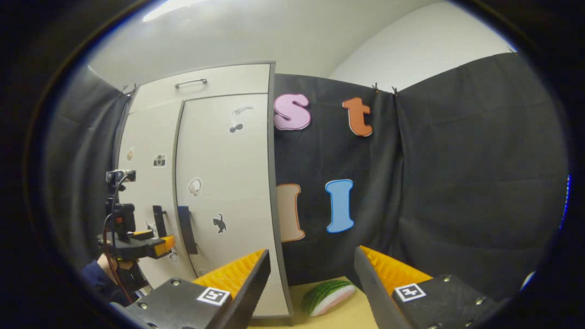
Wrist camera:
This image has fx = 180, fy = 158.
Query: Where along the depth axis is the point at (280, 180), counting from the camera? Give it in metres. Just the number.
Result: 0.811
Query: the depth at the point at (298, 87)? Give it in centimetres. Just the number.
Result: 91.1
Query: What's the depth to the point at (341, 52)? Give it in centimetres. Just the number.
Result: 167.8
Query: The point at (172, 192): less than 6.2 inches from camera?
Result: No
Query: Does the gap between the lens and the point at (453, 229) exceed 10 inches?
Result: Yes
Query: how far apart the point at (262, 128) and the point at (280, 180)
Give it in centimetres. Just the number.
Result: 40.4
